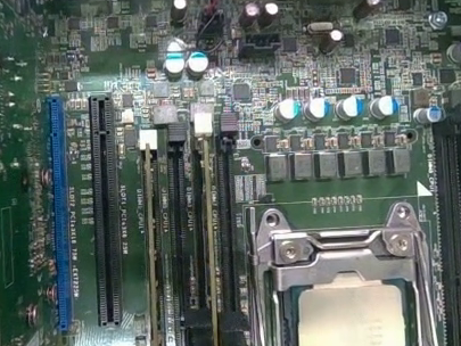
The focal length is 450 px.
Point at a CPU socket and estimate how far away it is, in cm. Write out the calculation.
Position in the image: (353, 309)
Opposite edges: (251, 307), (432, 299)
Span in pixels = √((432 − 251)² + (307 − 299)²) = 181 px
Actual span ≈ 7.6 cm
Depth = focal length × actual span ÷ span in pixels = 450 × 7.6 ÷ 181 = 18.9 cm
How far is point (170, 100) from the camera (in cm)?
18.7
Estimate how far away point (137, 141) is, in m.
0.186
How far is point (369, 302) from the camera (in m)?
0.181
